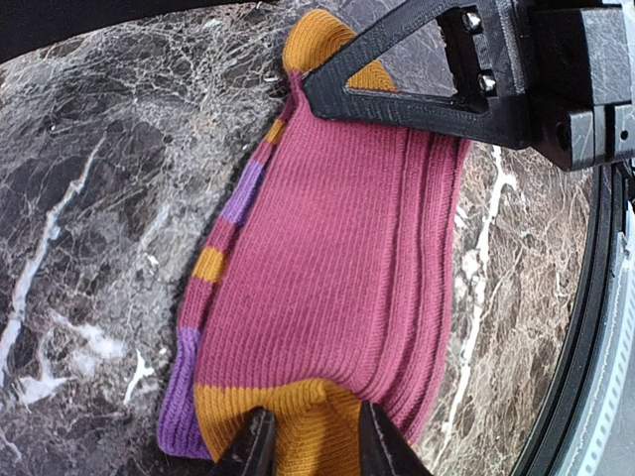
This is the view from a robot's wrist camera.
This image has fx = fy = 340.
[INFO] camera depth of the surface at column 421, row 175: 12.7 centimetres
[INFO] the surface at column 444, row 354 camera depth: 10.8 centimetres
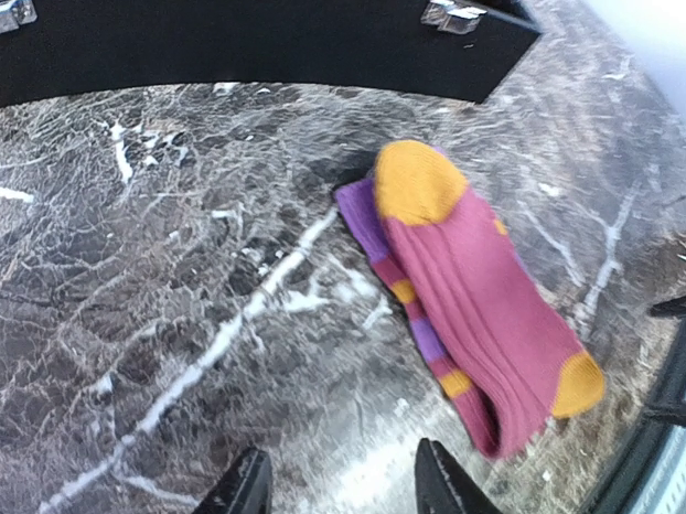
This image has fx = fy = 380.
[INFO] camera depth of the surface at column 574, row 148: 26.3 centimetres
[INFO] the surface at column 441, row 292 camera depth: 16.0 centimetres
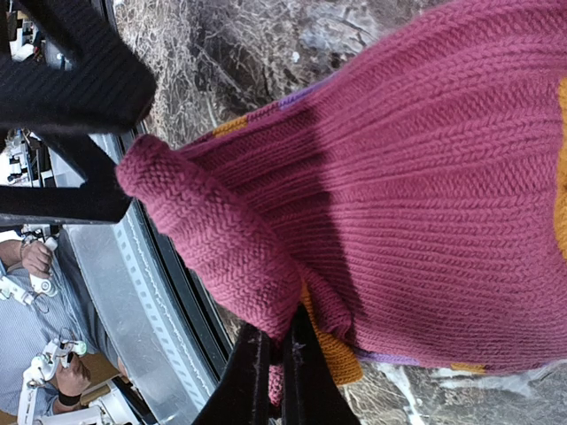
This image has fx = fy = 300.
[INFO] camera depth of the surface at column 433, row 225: 5.8 centimetres
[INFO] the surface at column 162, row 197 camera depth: 6.2 centimetres
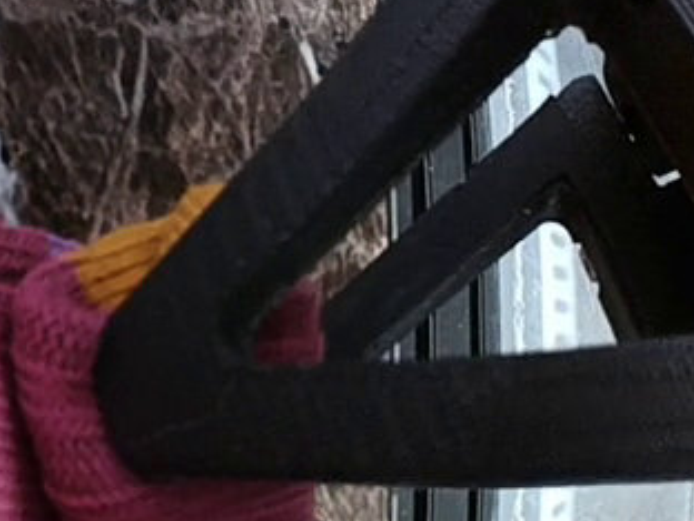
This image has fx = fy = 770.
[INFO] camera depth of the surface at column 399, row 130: 6.5 centimetres
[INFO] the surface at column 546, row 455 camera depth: 5.7 centimetres
